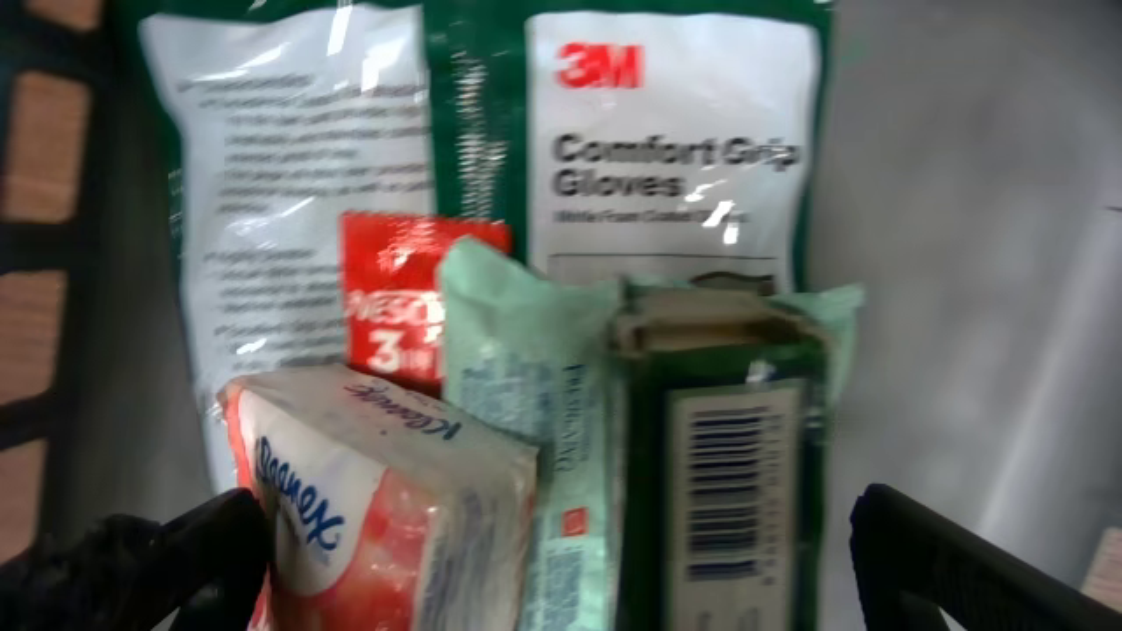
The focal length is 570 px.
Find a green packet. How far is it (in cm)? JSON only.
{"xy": [628, 107], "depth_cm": 11.3}
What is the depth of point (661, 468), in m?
0.073
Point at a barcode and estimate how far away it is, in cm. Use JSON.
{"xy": [726, 430], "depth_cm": 7.2}
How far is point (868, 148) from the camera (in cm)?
12.6
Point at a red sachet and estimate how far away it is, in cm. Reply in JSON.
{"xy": [395, 244], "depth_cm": 11.5}
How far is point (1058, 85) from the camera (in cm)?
12.2
